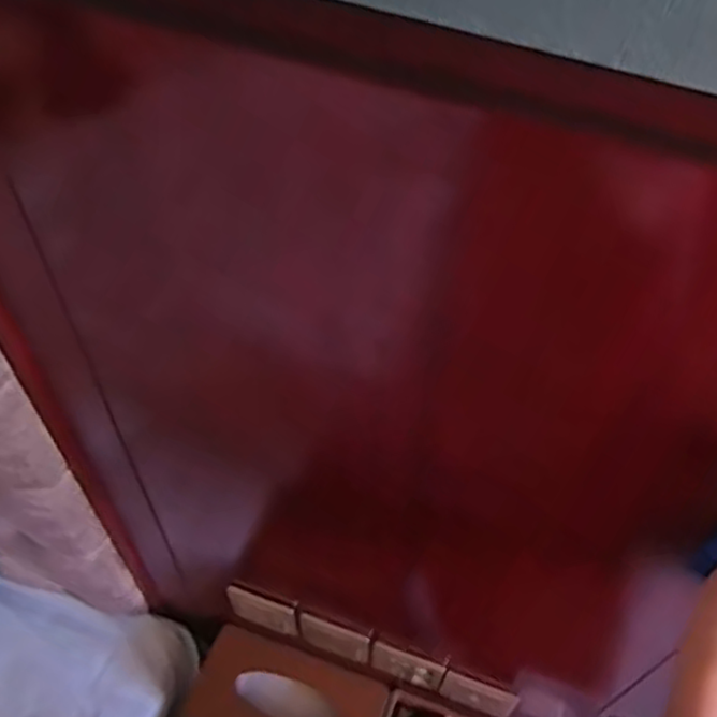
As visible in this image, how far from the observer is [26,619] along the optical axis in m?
1.070

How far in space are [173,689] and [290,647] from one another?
0.625 feet

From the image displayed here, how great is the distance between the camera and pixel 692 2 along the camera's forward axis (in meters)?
0.300

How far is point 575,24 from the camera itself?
32.2 cm

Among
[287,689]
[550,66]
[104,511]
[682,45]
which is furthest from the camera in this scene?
[287,689]

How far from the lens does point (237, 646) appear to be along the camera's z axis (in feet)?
3.281

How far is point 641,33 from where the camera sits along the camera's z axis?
31.6 cm

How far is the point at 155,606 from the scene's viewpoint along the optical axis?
3.584 feet

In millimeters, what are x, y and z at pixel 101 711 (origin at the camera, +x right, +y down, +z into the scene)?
(-348, 480, 1009)

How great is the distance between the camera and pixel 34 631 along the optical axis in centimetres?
106.7

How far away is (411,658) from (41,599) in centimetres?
56.5

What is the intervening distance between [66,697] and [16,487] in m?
0.446

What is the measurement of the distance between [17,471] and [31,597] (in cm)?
45.6

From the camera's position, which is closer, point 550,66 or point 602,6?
point 602,6

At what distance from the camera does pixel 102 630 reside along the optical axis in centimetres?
107.0

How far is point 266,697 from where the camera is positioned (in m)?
0.979

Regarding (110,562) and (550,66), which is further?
(110,562)

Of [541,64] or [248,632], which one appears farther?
[248,632]

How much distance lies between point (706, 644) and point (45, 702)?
0.907m

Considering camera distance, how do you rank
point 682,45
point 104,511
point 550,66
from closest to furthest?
point 682,45
point 550,66
point 104,511

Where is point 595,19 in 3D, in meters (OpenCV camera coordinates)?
(0.100, -0.143, 0.318)

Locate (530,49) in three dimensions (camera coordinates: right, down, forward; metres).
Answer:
(0.078, -0.138, 0.339)

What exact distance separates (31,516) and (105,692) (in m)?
0.359
